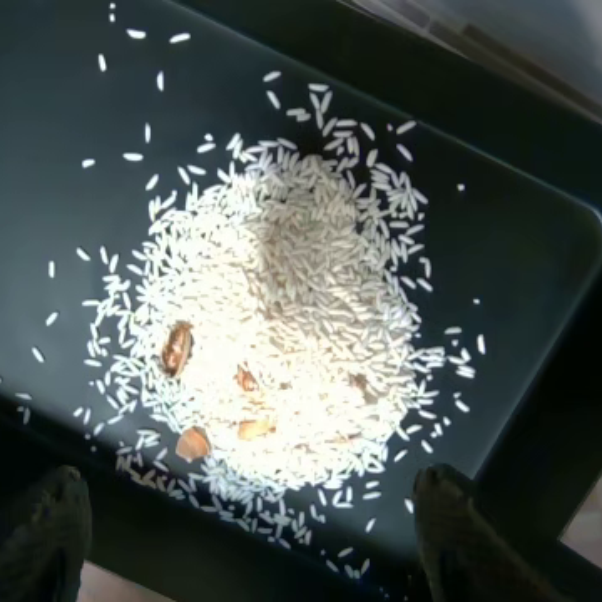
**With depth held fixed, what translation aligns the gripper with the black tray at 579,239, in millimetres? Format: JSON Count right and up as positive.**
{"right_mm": 118, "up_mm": 8}

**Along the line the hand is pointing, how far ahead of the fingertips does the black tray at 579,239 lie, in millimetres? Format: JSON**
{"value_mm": 111}

